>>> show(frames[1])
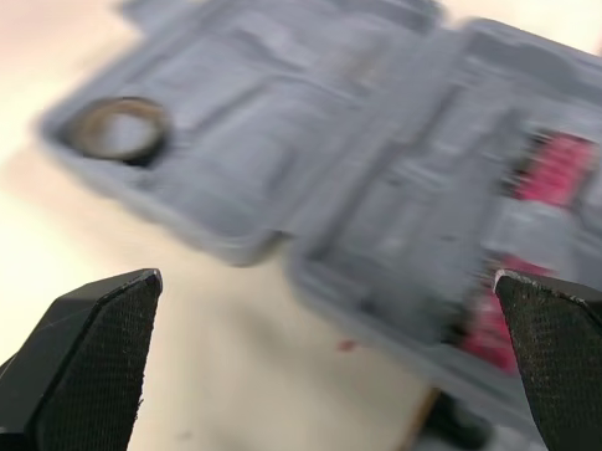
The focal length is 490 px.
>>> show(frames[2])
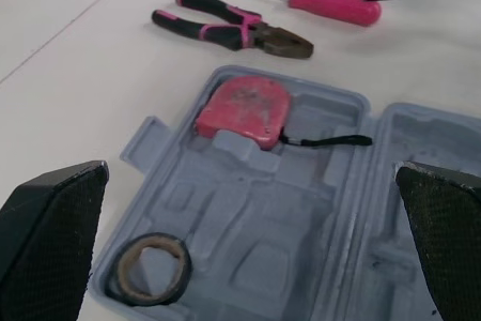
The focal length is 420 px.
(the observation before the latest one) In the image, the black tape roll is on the left.
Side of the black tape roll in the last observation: left.
